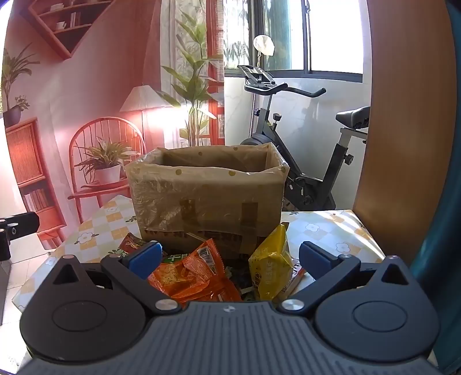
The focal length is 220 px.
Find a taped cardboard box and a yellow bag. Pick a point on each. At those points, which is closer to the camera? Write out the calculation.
Taped cardboard box: at (221, 193), depth ≈ 36.1 cm
Yellow bag: at (271, 263), depth ≈ 31.3 cm
Compare the depths: 31.3 < 36.1
Answer: yellow bag
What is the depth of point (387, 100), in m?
0.45
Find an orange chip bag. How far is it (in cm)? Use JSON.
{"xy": [196, 277], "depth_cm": 28.5}
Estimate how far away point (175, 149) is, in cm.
54.4
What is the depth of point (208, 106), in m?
1.15
